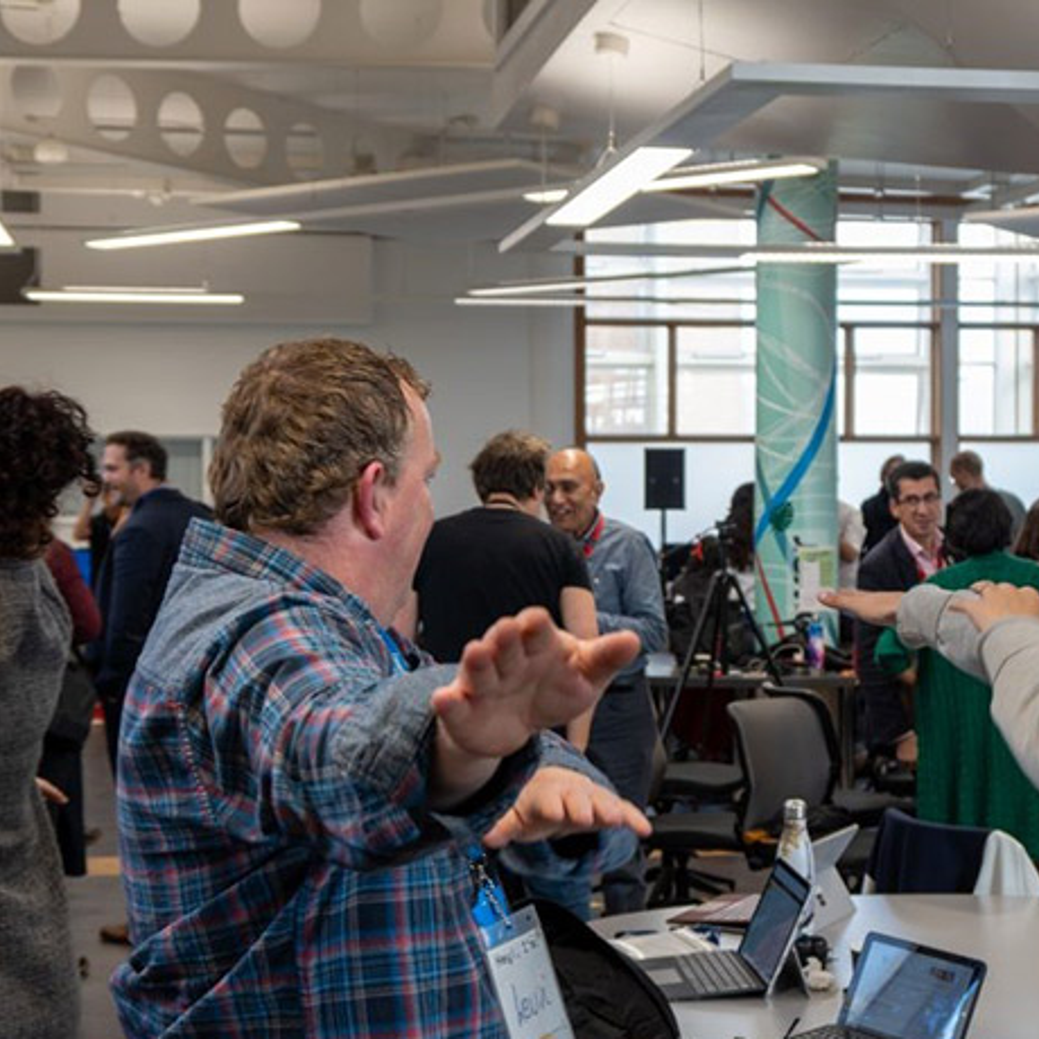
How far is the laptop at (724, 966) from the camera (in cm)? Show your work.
Endpoints: (662, 992), (811, 885)
True size ≈ 32.0 cm
Size in the image = √((811 - 662)² + (992 - 885)²) = 183 px
Focal length ≈ 1700 px
Depth = focal length · true size / size in the image = 1700 · 32.0 / 183 = 297.3 cm
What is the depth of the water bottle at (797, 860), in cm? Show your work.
Endpoints: (788, 798), (808, 930)
True size ≈ 23.0 cm
Size in the image = √((808 - 788)² + (930 - 798)²) = 134 px
Depth = focal length · true size / size in the image = 1700 · 23.0 / 134 = 291.8 cm
